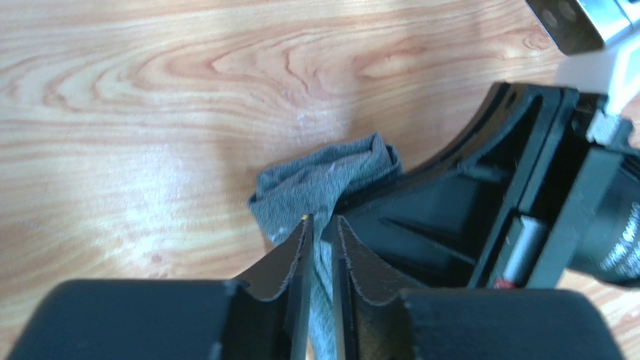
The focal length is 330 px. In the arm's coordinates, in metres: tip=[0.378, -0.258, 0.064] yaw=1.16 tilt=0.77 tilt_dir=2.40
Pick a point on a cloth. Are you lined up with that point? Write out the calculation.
Cloth: pixel (301, 186)
Going straight down, the gripper lands at: (308, 210)
Gap right in the picture ≈ -0.003 m
Gap up in the picture ≈ 0.013 m
Picture right, in the arm's axes = (cos(yaw), sin(yaw)) = (cos(1.16), sin(1.16)) = (0.399, 0.917)
Picture up, in the arm's axes = (-sin(yaw), cos(yaw)) = (-0.917, 0.399)
Move = gap right × picture right + gap up × picture up = -0.003 × (0.399, 0.917) + 0.013 × (-0.917, 0.399) = (-0.013, 0.002) m
Goal = tip + move = (0.378, -0.258) + (-0.013, 0.002) = (0.365, -0.256) m
Distance to move = √((-0.013)² + 0.002²) = 0.013 m
Lined up (within 0.02 m)? 0.013 < 0.02, so yes
